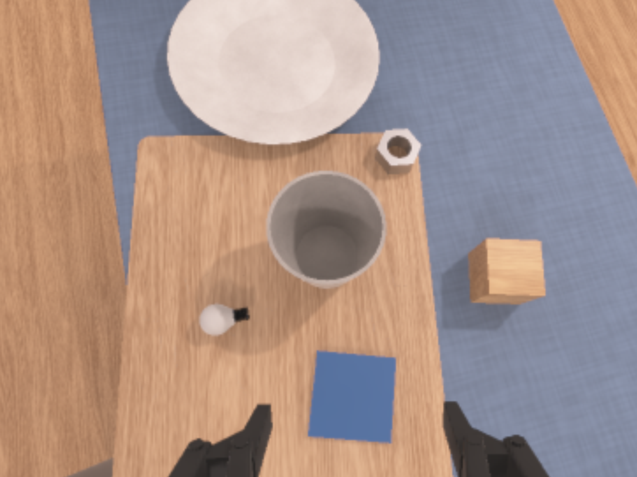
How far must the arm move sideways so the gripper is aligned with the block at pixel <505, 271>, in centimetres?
13cm right, approximately.

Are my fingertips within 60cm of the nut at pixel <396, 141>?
Yes

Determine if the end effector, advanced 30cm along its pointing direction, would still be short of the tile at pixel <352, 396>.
No

